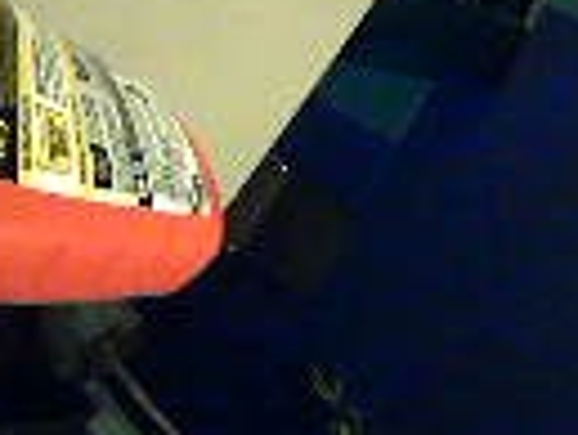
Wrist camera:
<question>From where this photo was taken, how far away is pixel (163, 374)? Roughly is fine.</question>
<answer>1.92 m from the camera.</answer>
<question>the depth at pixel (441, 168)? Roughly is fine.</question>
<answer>Pixel (441, 168) sits about 1.31 m away.</answer>
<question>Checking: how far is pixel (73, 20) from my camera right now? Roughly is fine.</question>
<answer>I'd estimate 0.19 m.</answer>
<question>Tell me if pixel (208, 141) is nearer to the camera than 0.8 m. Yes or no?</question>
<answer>yes</answer>
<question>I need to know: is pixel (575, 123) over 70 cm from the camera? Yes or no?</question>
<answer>yes</answer>
